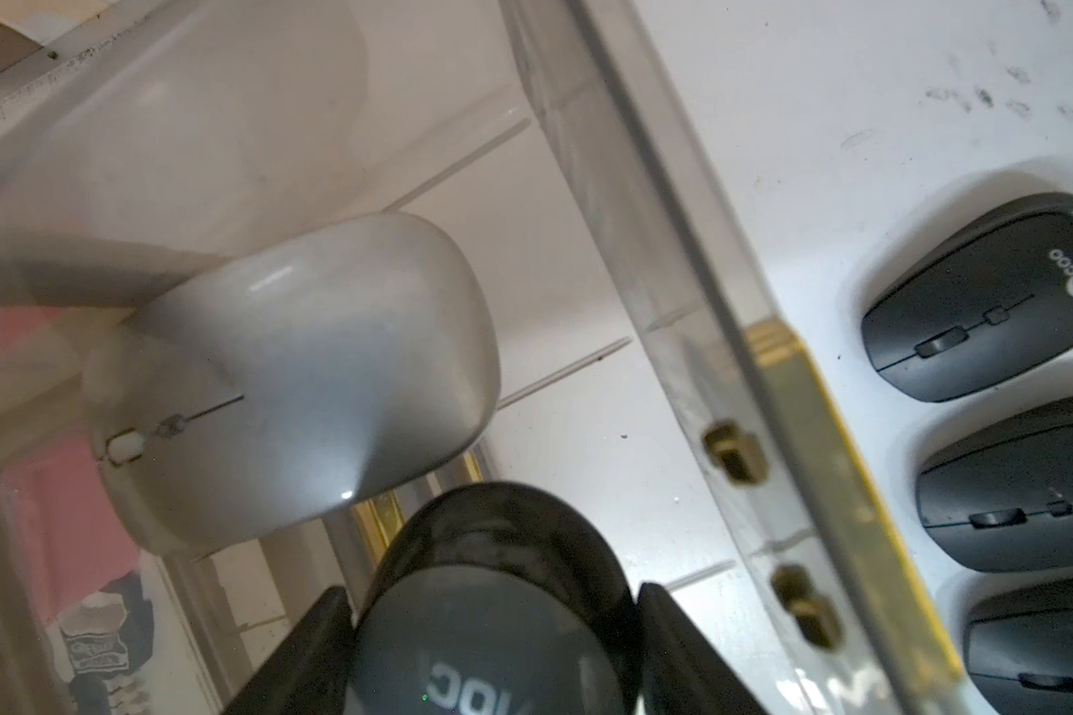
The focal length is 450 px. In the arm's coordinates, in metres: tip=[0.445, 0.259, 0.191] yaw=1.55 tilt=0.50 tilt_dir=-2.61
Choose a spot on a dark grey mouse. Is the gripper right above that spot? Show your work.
Dark grey mouse: pixel (496, 695)
Where the gripper would land: (486, 617)
Gap right in the image: about 0.006 m
Gap up in the image: about -0.002 m
Image right, in the arm's axes = (cos(yaw), sin(yaw)) = (cos(1.55), sin(1.55)) = (0.021, 1.000)
Image up, in the arm's axes = (-sin(yaw), cos(yaw)) = (-1.000, 0.021)
Move = gap right * image right + gap up * image up = 0.006 * (0.021, 1.000) + (-0.002) * (-1.000, 0.021) = (0.002, 0.006) m
Target = tip + move = (0.445, 0.259) + (0.002, 0.006) = (0.447, 0.265) m
Distance to move = sqrt(0.002^2 + 0.006^2) = 0.006 m
Lined up (within 0.02 m)? 0.006 < 0.02, so yes
